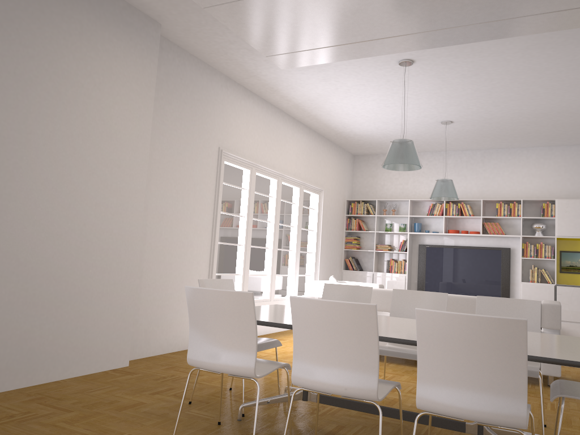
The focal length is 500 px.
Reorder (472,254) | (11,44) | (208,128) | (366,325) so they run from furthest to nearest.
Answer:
(472,254)
(208,128)
(11,44)
(366,325)

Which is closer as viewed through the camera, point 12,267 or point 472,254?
point 12,267

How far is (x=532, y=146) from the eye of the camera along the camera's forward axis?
924cm

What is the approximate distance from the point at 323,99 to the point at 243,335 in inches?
203

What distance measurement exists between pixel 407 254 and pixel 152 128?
19.7 ft

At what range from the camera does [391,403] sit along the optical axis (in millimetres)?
4139

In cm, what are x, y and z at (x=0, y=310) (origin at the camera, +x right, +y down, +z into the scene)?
(-217, 78, 375)

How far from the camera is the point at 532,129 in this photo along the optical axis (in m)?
8.18

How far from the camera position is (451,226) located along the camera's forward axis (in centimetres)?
971

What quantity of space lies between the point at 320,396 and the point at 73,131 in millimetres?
2979

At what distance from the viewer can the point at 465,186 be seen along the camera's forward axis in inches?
385

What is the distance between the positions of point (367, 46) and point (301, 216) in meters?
4.03

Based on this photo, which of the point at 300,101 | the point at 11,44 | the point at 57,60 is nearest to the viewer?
the point at 11,44

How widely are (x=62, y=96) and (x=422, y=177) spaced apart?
7.54 m

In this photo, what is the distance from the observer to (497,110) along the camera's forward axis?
24.2 feet

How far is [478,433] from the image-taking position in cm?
306

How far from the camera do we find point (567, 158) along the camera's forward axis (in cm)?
902

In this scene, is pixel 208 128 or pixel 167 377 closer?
pixel 167 377

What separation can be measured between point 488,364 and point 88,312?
350 cm

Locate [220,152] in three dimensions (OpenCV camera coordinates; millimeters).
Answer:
(-899, -704, 6506)

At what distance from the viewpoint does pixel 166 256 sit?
5.63m

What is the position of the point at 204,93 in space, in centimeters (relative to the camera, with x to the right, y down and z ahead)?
(-106, -141, 623)

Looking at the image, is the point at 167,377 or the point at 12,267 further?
the point at 167,377
